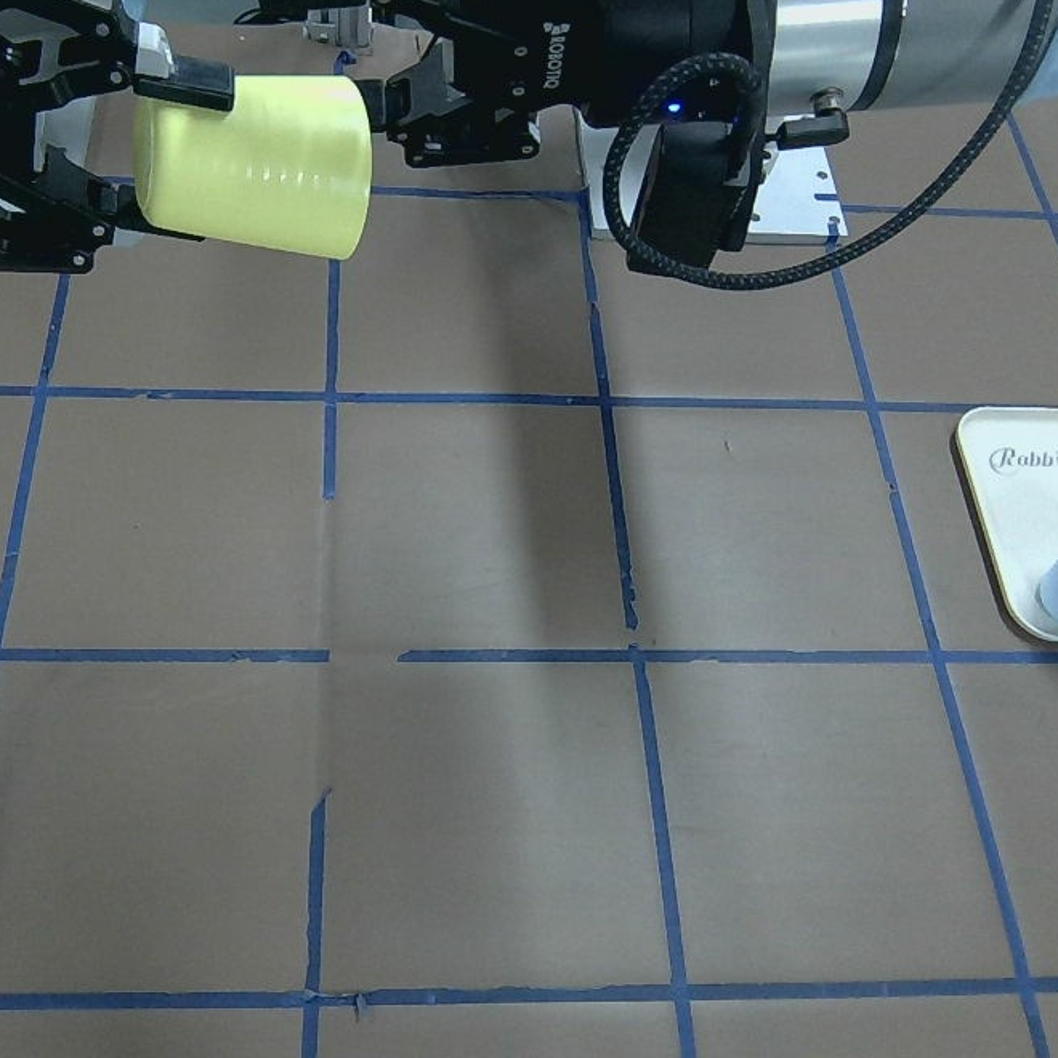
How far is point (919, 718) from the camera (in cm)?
85.2
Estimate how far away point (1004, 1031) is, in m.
0.743
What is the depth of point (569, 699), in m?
0.842
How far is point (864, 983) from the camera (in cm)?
75.3
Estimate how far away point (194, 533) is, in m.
0.901
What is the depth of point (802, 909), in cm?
77.5
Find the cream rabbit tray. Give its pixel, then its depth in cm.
(1036, 478), 95.4 cm
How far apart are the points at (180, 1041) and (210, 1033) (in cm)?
2.0
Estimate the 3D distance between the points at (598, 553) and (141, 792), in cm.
39.7
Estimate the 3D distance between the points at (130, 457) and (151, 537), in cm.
7.9
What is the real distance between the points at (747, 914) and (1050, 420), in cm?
53.0
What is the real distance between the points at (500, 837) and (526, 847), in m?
0.019
